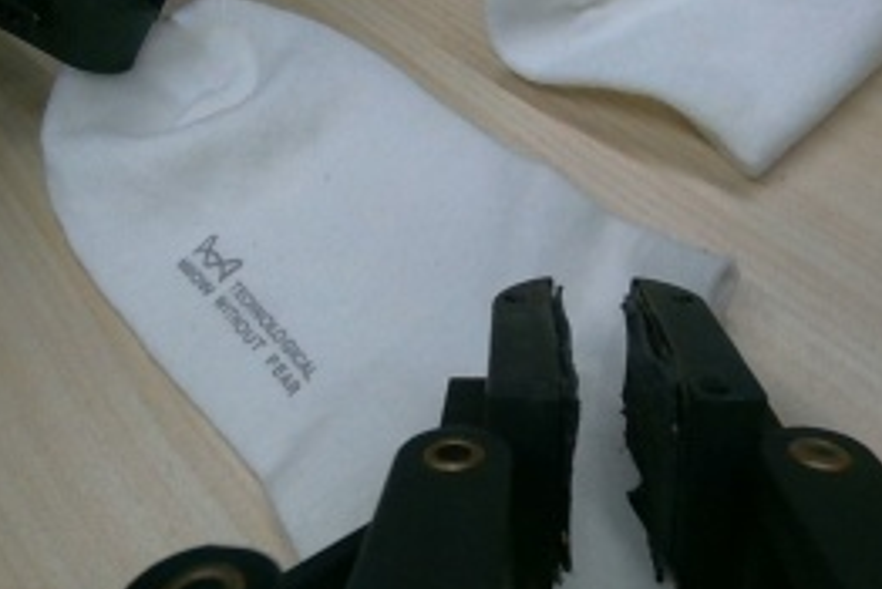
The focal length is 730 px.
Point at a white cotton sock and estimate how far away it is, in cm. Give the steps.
Position in the image: (304, 223)
Opposite edges: (289, 527), (509, 152)
Size in the image = √((509 - 289)² + (527 - 152)²) = 435 px
Actual size ≈ 8.6 cm
Distance from the camera = focal length · actual size / size in the image = 730 · 8.6 / 435 = 14.4 cm
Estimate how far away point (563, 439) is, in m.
0.076
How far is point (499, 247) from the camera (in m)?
0.148
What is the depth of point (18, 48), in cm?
19.7
